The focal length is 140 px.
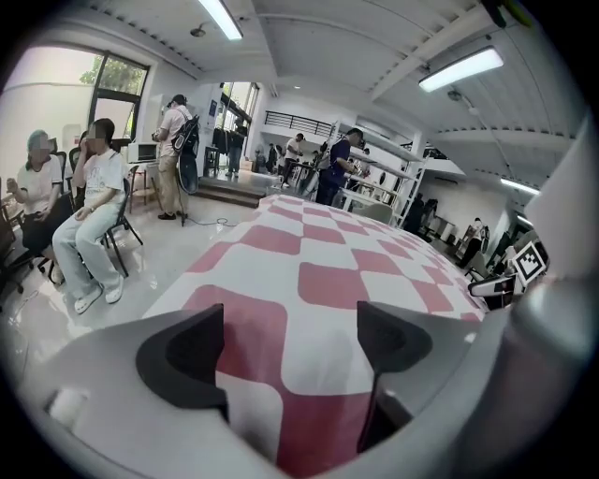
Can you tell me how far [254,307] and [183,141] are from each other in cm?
186.7

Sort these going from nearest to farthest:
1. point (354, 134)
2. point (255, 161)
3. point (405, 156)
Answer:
point (354, 134), point (405, 156), point (255, 161)

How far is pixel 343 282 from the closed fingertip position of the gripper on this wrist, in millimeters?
64

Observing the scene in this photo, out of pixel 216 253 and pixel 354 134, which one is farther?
pixel 354 134

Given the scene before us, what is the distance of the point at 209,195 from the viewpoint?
2.610 metres

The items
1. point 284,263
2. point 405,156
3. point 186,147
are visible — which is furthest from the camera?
point 405,156

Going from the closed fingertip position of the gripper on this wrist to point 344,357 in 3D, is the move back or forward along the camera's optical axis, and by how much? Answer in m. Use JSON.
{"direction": "back", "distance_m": 0.031}

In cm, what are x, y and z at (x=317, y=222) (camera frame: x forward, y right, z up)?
(32.1, 5.4, 3.4)

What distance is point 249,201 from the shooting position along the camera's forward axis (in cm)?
267.1

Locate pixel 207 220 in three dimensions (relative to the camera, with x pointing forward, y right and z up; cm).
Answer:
(178.7, -121.6, 23.1)

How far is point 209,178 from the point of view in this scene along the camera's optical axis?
10.462 feet

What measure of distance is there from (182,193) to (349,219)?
2.015m

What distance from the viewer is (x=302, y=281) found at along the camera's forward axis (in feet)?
0.464

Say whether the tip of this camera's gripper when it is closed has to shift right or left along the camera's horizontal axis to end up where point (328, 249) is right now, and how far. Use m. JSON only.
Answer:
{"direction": "right", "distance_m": 0.046}

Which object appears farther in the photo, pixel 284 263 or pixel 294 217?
pixel 294 217

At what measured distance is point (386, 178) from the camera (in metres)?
4.913

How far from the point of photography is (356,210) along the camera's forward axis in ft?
4.851

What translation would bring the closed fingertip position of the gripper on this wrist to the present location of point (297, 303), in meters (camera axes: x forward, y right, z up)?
(0.004, -0.006, -0.004)

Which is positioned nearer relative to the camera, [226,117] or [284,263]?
[284,263]

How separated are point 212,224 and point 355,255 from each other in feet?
6.256

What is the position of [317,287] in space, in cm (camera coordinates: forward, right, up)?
(13.7, 2.4, -5.2)

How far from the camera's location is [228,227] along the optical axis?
68.52 inches

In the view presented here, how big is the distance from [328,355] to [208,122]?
4939 millimetres

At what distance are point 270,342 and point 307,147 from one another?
29.450ft

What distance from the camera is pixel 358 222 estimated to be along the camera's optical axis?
419 millimetres

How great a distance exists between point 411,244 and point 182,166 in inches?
79.31

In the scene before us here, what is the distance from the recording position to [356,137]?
67.66 inches
